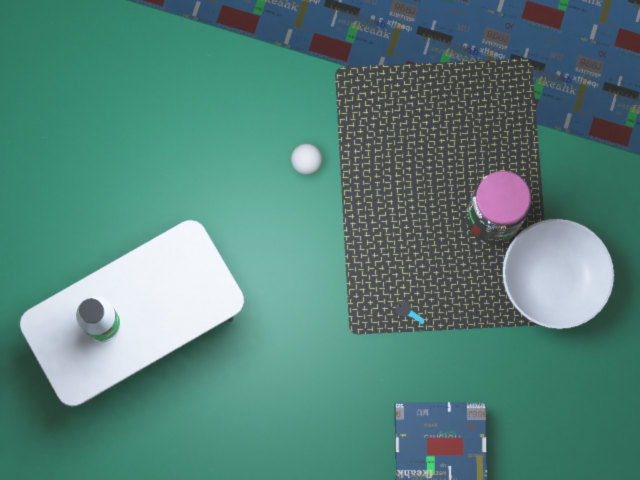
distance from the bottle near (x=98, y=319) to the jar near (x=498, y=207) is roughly 0.54 m
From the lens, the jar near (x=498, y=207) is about 2.07 m away.
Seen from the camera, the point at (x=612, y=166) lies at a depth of 2.22 m.
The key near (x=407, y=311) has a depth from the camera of 2.17 m.
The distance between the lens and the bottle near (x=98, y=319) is 1.96 m.
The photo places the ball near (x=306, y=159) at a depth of 2.18 m.
